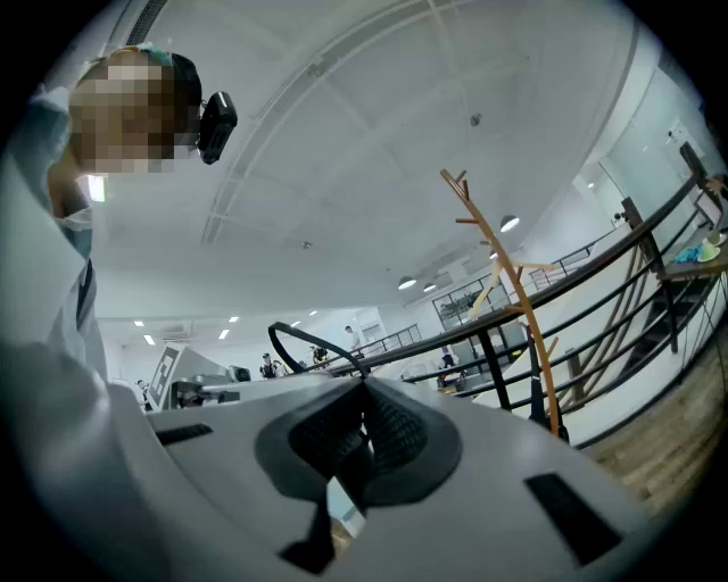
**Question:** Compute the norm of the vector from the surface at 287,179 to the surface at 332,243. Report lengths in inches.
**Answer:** about 72.4 in

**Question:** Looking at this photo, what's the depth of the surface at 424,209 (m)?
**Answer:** about 3.686 m

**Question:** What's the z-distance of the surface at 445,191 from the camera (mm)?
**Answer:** about 3279 mm

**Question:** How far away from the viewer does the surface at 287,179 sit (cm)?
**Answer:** about 209.2 cm

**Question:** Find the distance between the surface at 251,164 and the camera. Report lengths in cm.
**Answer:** about 151.5 cm

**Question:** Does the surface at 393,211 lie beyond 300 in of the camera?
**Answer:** no

